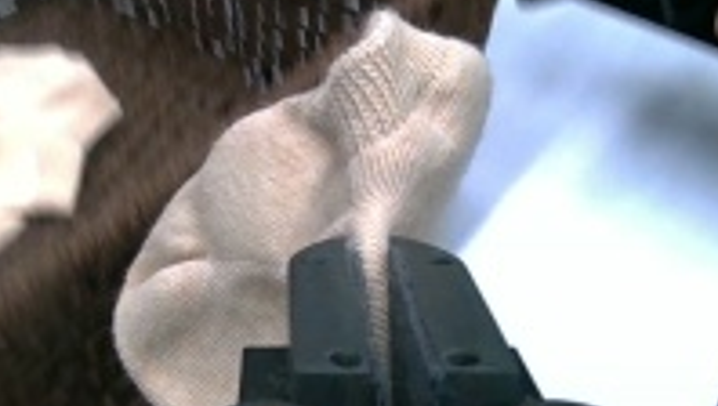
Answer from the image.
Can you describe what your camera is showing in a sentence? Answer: A cream-coloured sock with a ribbed section is pinched in my dark gripper, with a brown surface and another pale item to the left and a bright white area to the right.
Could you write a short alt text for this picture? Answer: A pale knitted sock held between the jaws of a dark robot gripper.
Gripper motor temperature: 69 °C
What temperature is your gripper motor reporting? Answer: My gripper motor is reporting 69 °C.
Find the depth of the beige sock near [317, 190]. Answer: 5.6 in
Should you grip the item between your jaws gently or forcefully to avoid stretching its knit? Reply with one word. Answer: Gently
